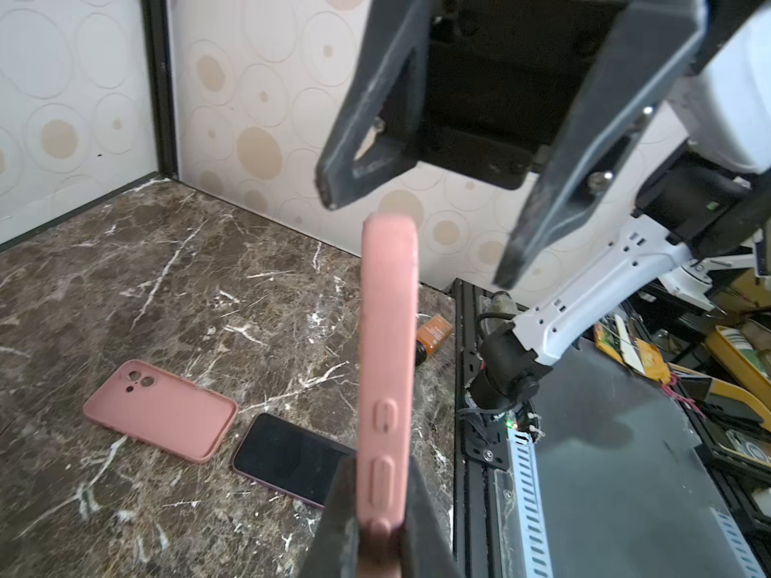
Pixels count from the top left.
When resizing the outline of the pink silicone case at (388, 233) to match the phone case at (147, 404), would a scale factor below 1 be an error? -> Yes.
Swinging the camera to the right, is the phone case at (147, 404) lost from view later or earlier than the middle of the current shot? -> Earlier.
Using clock directions with 12 straight ahead, is the phone case at (147, 404) nearer 9 o'clock or 3 o'clock for someone behind the camera facing the same way? -> 9 o'clock.
Held at the same distance in front of a wrist camera, which would block more of the view, the phone case at (147, 404) or the pink silicone case at (388, 233)? -> The phone case.
